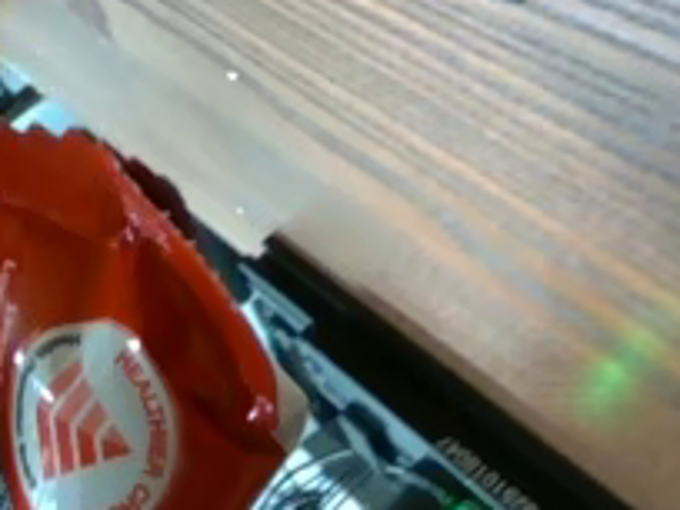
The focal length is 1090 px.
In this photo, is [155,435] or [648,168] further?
[648,168]

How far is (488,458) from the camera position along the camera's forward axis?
39.6cm

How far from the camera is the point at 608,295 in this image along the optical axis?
0.890ft

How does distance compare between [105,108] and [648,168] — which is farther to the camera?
[105,108]

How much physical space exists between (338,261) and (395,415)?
6.2cm

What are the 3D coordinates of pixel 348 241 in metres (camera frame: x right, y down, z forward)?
(0.001, -0.005, 0.400)

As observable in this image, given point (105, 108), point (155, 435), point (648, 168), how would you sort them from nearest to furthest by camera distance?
point (155, 435)
point (648, 168)
point (105, 108)

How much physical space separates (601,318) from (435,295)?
0.090 meters

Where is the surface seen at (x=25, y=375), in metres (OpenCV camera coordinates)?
(-0.021, 0.008, 0.071)

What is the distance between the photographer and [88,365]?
70mm

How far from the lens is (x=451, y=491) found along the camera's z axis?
39.9 centimetres

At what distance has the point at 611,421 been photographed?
329mm

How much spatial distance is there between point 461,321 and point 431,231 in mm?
49

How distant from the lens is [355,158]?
33.4 centimetres

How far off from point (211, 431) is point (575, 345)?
0.250 metres

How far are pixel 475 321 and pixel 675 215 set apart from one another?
0.453 ft

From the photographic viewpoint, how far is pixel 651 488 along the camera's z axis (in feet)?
1.129

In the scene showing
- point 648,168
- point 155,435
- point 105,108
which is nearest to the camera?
point 155,435

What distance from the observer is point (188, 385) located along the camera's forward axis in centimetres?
7.0

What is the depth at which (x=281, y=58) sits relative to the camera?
0.320m

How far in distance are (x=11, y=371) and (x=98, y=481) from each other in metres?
0.010

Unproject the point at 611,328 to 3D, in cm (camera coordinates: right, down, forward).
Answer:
(6.3, 1.7, 28.4)
